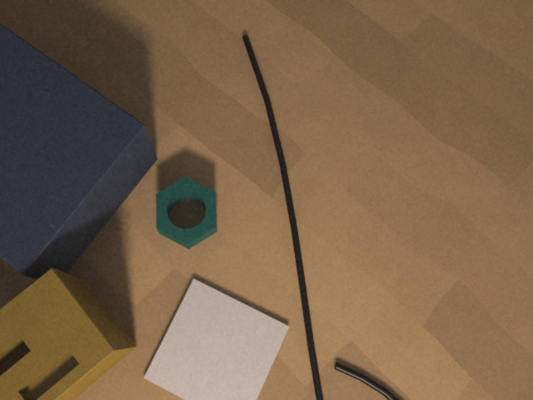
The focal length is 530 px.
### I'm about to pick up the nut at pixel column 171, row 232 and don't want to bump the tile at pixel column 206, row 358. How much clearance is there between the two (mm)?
20 millimeters

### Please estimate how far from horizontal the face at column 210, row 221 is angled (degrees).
0 degrees

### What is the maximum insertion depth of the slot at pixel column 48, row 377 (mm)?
6 millimeters

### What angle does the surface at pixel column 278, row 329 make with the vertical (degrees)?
90 degrees

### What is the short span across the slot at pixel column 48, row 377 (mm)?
9 millimeters

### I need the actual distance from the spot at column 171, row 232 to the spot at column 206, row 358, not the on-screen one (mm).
82 millimeters

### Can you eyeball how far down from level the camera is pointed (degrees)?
75 degrees

